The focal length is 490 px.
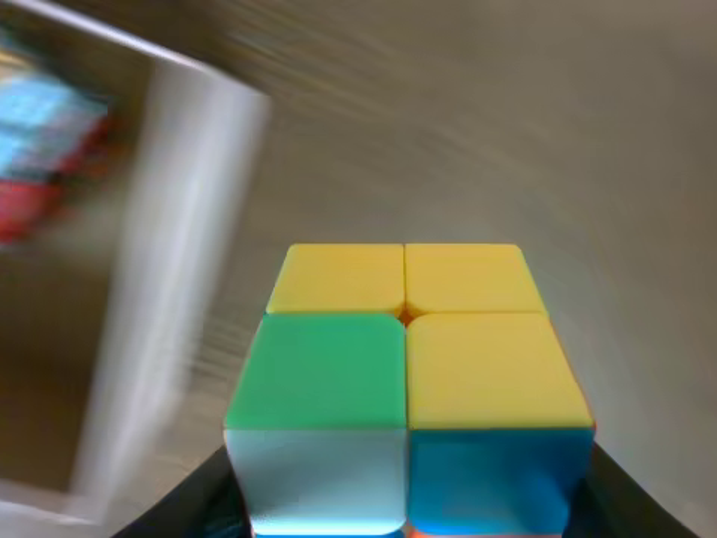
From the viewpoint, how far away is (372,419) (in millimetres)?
65

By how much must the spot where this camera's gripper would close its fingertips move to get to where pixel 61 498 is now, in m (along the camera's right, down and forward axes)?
(-0.129, 0.061, 0.113)

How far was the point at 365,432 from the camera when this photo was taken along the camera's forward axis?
64 mm

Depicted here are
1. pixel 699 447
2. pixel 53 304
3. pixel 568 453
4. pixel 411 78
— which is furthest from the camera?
pixel 699 447

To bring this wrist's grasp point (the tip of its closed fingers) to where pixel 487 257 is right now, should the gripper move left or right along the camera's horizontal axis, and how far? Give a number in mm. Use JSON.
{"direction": "right", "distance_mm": 21}

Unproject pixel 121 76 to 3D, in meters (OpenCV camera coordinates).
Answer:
(-0.120, -0.098, 0.253)

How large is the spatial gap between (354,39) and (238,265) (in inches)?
5.40

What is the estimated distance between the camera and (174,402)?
0.302 m

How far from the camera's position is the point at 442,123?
0.261 metres

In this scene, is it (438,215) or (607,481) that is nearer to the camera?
(607,481)

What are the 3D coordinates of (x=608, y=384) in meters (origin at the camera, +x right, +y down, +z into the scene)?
(0.163, 0.075, 0.304)

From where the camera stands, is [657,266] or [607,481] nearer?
[607,481]

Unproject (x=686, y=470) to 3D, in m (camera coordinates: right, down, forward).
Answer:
(0.229, 0.141, 0.322)

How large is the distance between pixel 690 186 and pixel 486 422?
28.3 centimetres

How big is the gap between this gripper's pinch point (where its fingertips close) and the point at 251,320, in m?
0.205

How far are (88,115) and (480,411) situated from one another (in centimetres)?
22.7

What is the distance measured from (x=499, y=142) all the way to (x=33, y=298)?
0.275 m

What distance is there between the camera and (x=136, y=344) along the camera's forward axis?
290 mm

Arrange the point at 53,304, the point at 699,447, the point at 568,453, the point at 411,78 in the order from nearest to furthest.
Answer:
1. the point at 568,453
2. the point at 411,78
3. the point at 53,304
4. the point at 699,447

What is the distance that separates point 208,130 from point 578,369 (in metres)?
0.262

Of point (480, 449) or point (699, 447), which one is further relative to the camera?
point (699, 447)

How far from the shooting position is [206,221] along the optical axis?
272 millimetres

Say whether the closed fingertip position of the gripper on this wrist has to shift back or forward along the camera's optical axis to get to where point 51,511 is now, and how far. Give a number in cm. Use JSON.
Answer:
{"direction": "forward", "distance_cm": 10.7}

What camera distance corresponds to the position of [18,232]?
26.5 cm

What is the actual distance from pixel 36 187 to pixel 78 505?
0.146 m

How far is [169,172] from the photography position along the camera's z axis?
26.6 centimetres

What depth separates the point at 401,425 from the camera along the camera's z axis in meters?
0.064
